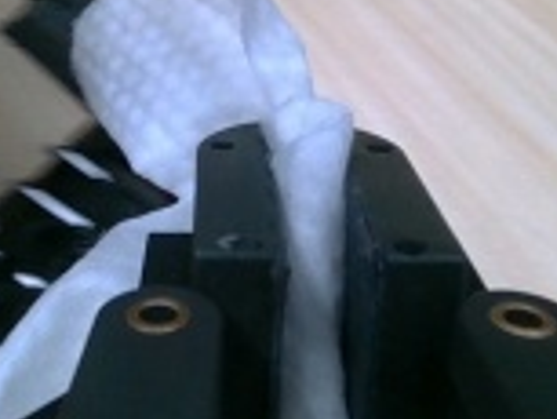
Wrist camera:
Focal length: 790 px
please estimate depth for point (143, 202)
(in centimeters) 10.7
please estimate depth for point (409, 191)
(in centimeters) 8.6
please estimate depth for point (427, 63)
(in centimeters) 18.8
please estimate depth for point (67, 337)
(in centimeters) 8.5
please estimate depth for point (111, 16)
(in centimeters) 10.7
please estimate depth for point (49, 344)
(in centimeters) 8.5
